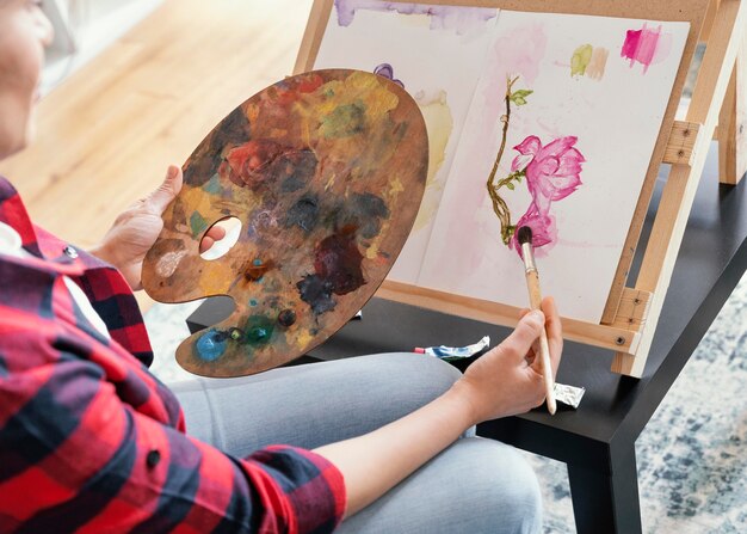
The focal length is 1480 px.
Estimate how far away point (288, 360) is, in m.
1.53
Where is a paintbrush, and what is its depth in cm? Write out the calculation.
Position in the image: (537, 305)
Endpoints: (523, 226), (554, 412)
Size in the image = √((554 − 523)² + (412 − 226)²) = 189 px
True size ≈ 19.5 cm
Depth = focal length × true size / size in the image = 1480 × 19.5 / 189 = 152.7 cm
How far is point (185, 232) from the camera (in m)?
1.61
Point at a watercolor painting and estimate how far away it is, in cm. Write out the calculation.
Position in the image: (553, 159)
Endpoints: (491, 300), (615, 18)
Size in the image = √((615 − 491)² + (300 − 18)²) = 308 px
True size ≈ 33.7 cm
Depth = focal length × true size / size in the image = 1480 × 33.7 / 308 = 161.9 cm
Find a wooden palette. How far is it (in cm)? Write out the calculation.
Position in the image: (294, 215)
Endpoints: (186, 368), (387, 81)
Size in the image = √((387 − 186)² + (368 − 81)²) = 350 px
True size ≈ 37.3 cm
Depth = focal length × true size / size in the image = 1480 × 37.3 / 350 = 157.7 cm
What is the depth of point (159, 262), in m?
1.59
